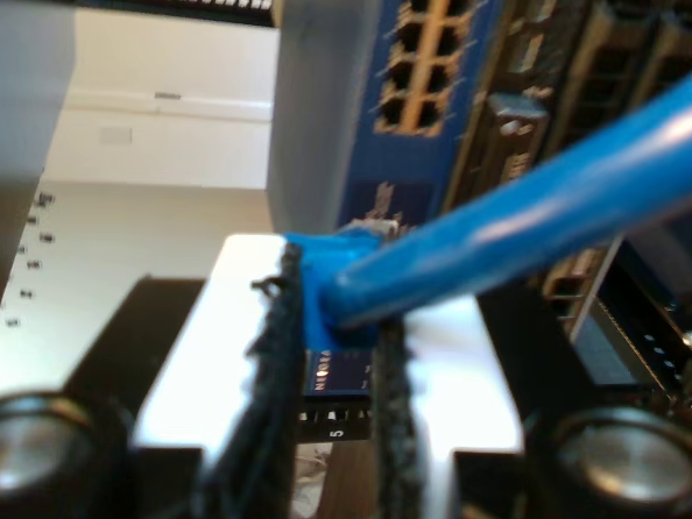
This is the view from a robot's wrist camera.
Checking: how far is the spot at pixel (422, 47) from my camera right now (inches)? About 11.2 inches.
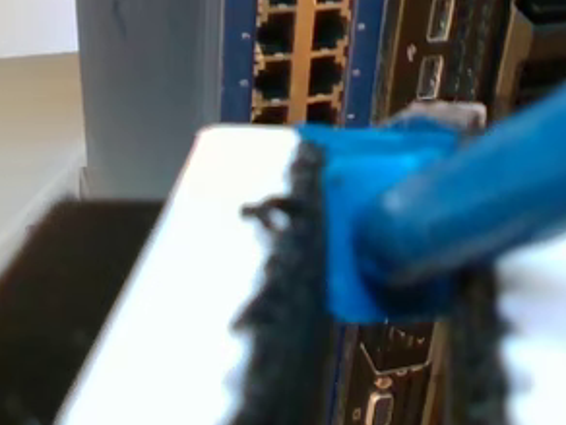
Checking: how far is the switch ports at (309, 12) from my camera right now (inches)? About 11.8 inches.
